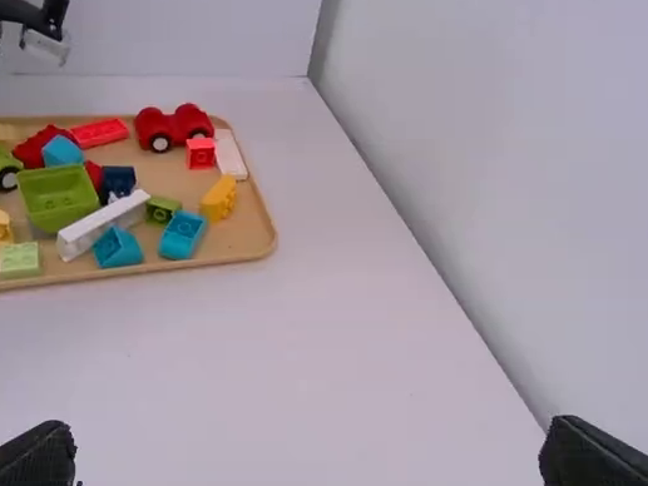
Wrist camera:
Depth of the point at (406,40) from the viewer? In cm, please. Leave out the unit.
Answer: 64.1
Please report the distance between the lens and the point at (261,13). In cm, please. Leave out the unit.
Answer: 74.7
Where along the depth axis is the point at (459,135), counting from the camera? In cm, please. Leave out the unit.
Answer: 56.6
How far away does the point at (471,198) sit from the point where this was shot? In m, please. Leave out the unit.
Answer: 0.557
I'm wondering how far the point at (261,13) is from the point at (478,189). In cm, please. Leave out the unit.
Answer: 43.6
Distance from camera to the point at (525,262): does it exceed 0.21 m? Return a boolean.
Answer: true
